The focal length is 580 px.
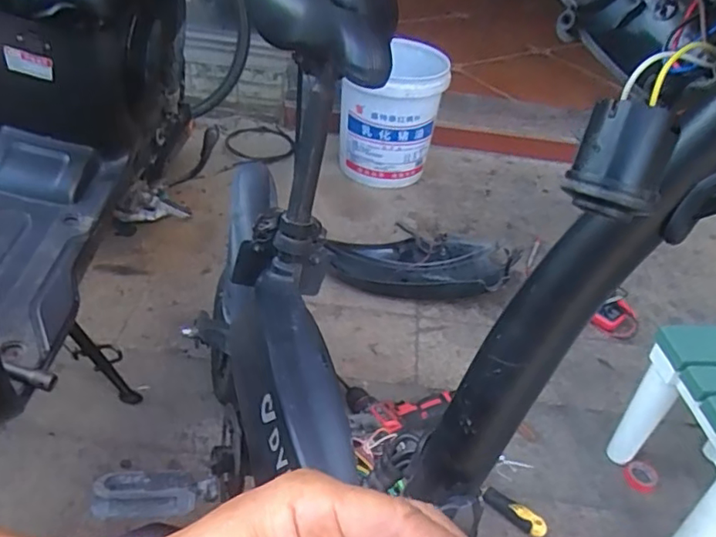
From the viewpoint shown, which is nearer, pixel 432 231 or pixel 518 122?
pixel 432 231

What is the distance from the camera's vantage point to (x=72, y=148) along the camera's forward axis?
99.0 cm

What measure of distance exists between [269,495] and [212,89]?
1.757 meters

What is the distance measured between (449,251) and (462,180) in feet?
1.331

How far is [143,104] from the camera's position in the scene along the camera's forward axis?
1067 mm

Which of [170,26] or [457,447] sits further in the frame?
[170,26]

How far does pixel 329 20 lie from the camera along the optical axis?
55.5cm

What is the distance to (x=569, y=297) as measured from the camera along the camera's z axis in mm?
271

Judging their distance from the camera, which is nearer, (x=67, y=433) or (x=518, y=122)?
(x=67, y=433)

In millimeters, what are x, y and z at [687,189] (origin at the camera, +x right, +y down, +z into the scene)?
(130, -31, 229)

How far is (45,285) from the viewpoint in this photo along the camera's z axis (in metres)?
0.865

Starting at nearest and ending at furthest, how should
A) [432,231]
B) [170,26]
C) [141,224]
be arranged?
[170,26] < [141,224] < [432,231]

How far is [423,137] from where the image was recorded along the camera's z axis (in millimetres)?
1592

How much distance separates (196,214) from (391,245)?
0.485 m

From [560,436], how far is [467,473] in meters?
0.807

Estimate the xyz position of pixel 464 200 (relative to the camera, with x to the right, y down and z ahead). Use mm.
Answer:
(298, -188, 1619)

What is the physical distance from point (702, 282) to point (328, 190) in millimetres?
969

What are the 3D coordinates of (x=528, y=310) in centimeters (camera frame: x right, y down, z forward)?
(8.3, 2.0, 28.2)

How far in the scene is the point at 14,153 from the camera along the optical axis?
0.956 metres

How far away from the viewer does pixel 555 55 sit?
2367 mm

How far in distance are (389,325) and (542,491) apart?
43.0 centimetres

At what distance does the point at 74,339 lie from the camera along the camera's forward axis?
0.951 meters

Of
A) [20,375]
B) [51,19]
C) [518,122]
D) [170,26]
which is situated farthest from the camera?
[518,122]
